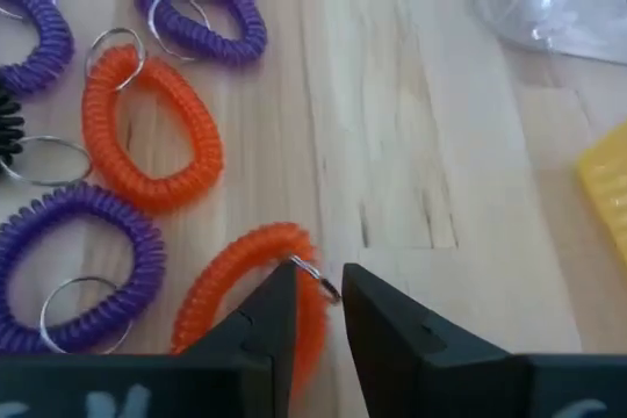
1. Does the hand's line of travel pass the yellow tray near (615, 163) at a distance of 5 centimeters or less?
No
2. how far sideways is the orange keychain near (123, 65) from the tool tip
6.7 centimeters left
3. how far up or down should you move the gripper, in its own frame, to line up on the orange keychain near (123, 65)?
5.8 centimeters up
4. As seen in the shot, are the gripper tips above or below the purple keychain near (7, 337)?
Above
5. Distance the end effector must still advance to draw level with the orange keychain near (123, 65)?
4.6 centimeters
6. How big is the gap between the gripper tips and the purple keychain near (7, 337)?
8.6 centimeters
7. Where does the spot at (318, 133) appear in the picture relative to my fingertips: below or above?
Above
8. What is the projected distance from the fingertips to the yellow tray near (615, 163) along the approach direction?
4.8 centimeters
